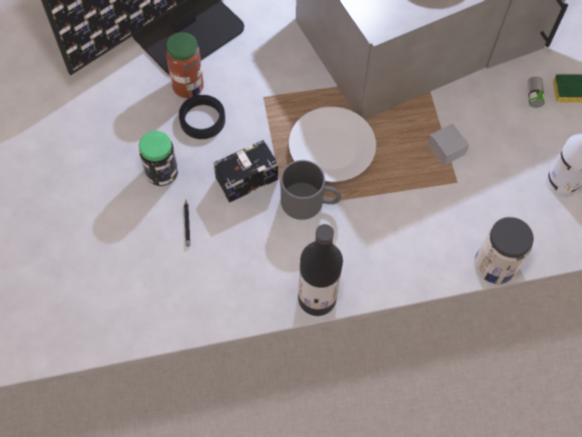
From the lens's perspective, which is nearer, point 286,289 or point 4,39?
point 286,289

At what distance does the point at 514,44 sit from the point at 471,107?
0.550 feet

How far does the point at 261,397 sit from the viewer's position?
2309 mm

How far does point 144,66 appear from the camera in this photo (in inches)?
74.18

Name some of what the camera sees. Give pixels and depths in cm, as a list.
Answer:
- battery (536, 92): 182.9 cm
- bottle (319, 273): 145.3 cm

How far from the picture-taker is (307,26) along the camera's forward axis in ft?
6.187

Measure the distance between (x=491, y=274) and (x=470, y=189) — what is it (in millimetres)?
213

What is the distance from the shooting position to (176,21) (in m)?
1.881

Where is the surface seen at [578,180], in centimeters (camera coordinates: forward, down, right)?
(169.1, -7.6, 58.0)

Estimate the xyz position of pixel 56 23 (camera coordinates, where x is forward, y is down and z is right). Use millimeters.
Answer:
(1605, -373, -448)

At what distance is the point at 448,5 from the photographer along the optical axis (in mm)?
1640

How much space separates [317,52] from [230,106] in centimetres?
23.9

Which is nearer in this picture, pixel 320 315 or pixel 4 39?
pixel 320 315

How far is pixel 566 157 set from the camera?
1.647 m

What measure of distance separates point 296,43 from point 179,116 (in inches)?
13.09

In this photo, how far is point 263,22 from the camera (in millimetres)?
1944

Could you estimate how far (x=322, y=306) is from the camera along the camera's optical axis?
1582 mm

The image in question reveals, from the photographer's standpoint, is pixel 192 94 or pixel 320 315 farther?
pixel 192 94
